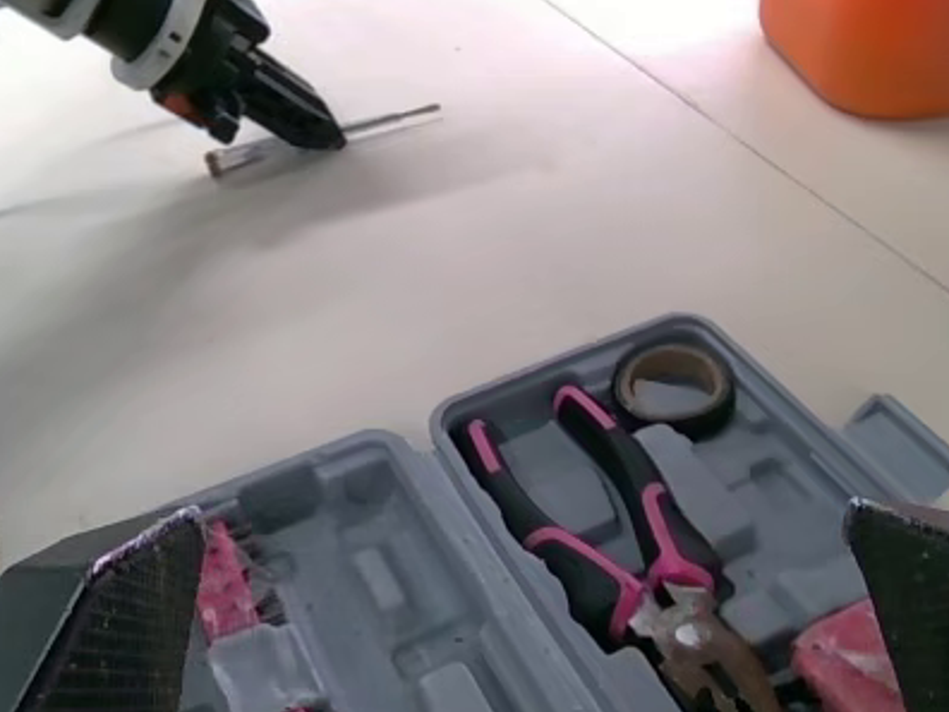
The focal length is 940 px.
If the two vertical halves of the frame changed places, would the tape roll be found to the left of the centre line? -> yes
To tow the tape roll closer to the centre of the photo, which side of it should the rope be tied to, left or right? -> left
